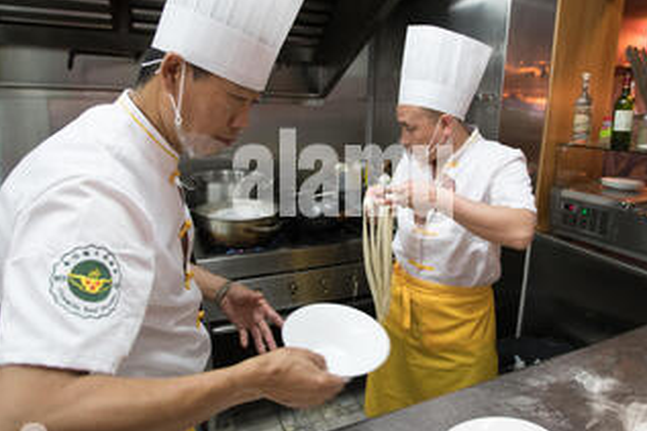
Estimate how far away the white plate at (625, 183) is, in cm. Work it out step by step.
Edges: (600, 181), (645, 187)
Physical size ~ 23.8 cm
Size in pixels = sqrt((645 - 600)**2 + (187 - 181)**2) = 45 px
Focal length ~ 430 px
Depth = focal length * physical size / size in pixels = 430 * 23.8 / 45 = 227.4 cm
